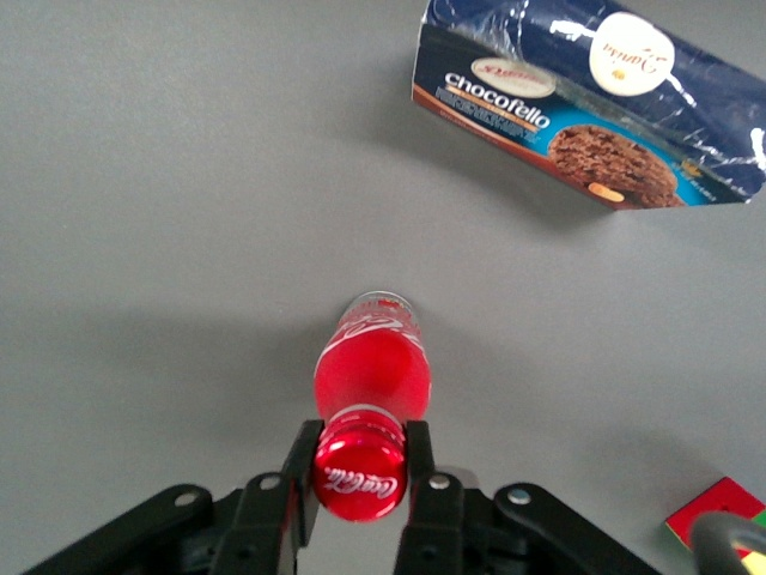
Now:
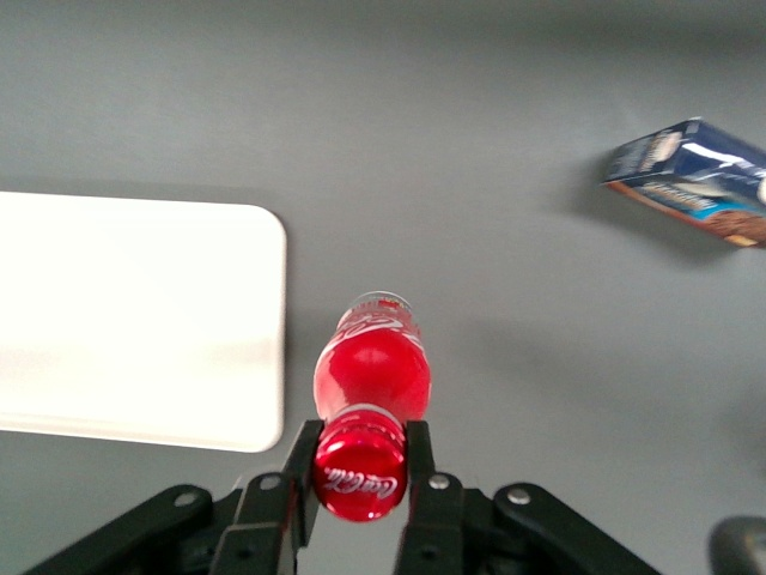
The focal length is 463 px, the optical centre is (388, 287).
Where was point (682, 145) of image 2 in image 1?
out of view
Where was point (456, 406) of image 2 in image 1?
[195, 424]
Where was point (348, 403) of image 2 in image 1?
moved
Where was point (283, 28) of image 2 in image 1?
out of view
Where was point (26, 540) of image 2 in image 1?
out of view
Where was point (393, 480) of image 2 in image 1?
moved
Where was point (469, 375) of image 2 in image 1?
[213, 379]
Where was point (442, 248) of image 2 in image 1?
[171, 183]
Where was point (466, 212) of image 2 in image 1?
[207, 129]
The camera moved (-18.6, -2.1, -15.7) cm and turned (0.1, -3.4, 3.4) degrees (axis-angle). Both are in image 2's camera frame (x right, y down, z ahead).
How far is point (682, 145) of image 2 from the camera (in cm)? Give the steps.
Match in image 1: out of view, so can't triangulate
Estimated depth ≈ 33.1 cm
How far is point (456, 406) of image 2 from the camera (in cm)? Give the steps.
Match in image 1: (195, 424)
Lens distortion: small
With the camera's turn undone = (195, 424) rotated by (-0.1, 3.4, -3.4) degrees = (235, 432)
Parallax in x = 235 − 456 = -221 px
Pixels from centre = 235 − 388 = -153 px
Depth = (focal length × move right − pixels from centre × move ahead) ÷ parallax = (463 × (-18.6) − (-153) × (-15.7)) ÷ (-221) = (-8611.8 − 2402.1) ÷ (-221) = -11013.9 ÷ (-221) = 49.8 cm
